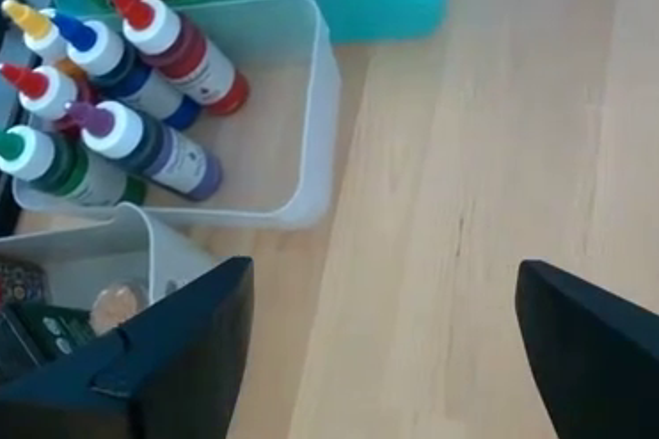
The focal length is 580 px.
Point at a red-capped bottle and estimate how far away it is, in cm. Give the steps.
Location: (180, 52)
Edges: (156, 68), (196, 28)
Apparent size = sqrt((196 - 156)**2 + (68 - 28)**2) = 57 px
Physical size ~ 3.2 cm
Depth = focal length * physical size / apparent size = 580 * 3.2 / 57 = 32.6 cm
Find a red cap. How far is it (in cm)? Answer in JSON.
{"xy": [31, 80], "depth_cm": 30.6}
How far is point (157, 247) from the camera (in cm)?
28.5
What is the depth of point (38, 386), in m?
0.060
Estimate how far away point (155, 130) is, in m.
0.310
